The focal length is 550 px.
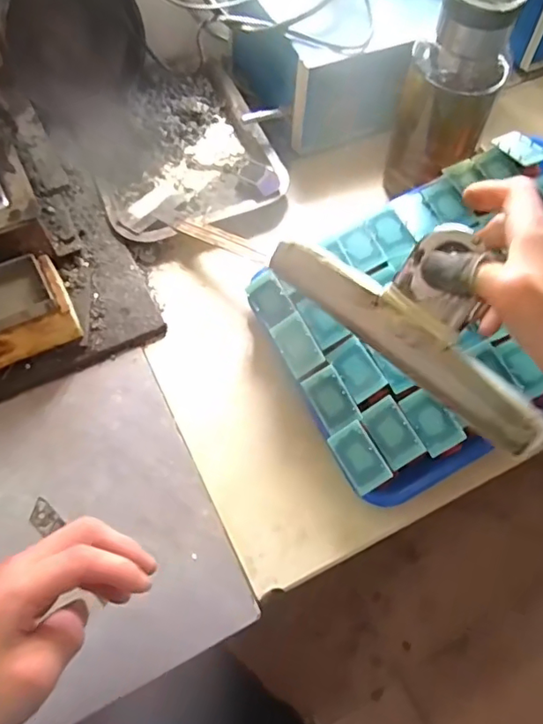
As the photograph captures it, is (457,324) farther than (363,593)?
No

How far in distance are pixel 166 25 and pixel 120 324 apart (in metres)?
0.360

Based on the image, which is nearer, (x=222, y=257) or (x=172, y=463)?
(x=172, y=463)

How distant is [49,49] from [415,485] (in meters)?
0.612

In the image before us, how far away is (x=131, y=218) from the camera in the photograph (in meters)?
0.554

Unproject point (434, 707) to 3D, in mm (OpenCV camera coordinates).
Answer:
(310, 657, 1024)

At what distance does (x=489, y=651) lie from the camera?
992mm

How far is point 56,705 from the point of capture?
0.383 metres

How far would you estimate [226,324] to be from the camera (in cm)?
53.0

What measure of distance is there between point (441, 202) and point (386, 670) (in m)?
0.941

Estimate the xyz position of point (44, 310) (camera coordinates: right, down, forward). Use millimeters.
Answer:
(-182, -41, 454)

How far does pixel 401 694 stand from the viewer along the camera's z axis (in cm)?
100.5

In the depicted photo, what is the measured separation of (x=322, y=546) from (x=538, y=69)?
0.665 m

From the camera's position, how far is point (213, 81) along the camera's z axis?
665 mm

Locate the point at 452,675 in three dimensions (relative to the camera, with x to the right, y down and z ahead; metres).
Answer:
(0.344, 0.596, 1.023)

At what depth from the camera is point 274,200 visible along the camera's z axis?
57.2cm

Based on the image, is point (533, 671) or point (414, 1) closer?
point (414, 1)

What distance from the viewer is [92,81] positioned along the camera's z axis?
2.181 feet

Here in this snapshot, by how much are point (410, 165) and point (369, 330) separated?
236 millimetres

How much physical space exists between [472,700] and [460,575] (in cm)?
21.7

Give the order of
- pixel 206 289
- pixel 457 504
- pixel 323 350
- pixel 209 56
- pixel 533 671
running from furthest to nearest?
1. pixel 457 504
2. pixel 533 671
3. pixel 209 56
4. pixel 206 289
5. pixel 323 350

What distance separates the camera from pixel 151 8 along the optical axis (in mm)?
613

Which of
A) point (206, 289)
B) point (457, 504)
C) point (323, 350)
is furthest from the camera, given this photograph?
point (457, 504)
